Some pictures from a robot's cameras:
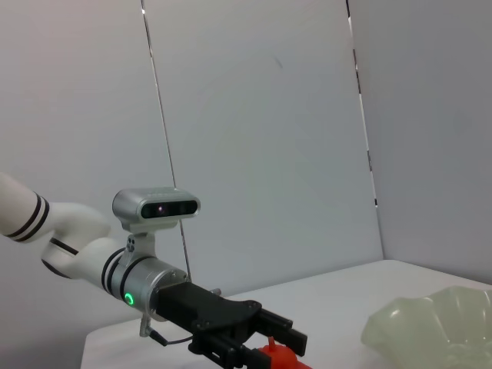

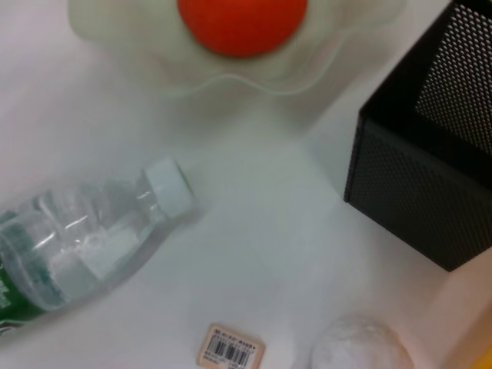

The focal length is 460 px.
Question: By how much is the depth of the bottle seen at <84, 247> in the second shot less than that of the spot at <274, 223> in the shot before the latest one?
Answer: 641 millimeters.

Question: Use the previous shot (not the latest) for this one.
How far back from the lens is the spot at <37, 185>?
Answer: 766 millimeters.

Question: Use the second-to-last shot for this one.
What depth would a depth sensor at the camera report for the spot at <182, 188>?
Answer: 838 millimeters.

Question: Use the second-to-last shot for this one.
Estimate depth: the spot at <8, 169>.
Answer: 752 millimeters.

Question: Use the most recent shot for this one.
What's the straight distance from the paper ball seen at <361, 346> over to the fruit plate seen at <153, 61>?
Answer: 231 millimeters.

